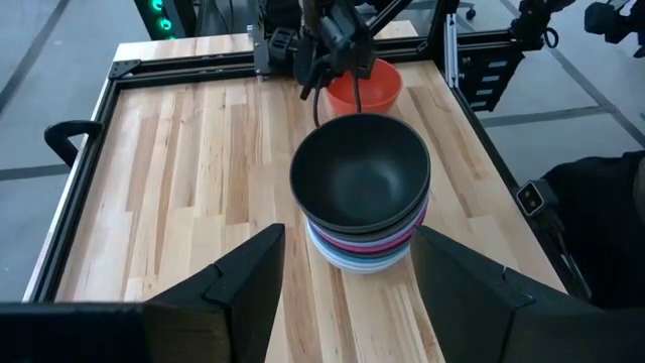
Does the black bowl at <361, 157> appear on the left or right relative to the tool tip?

right

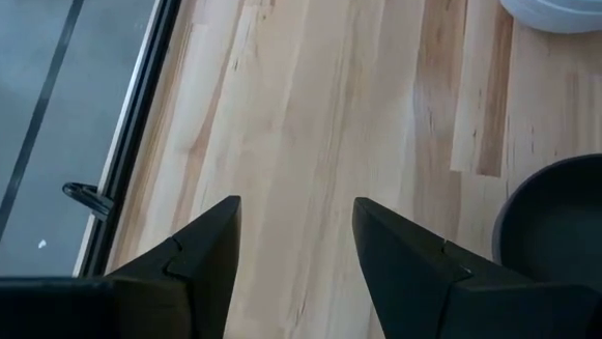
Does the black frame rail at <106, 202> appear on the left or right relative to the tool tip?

left

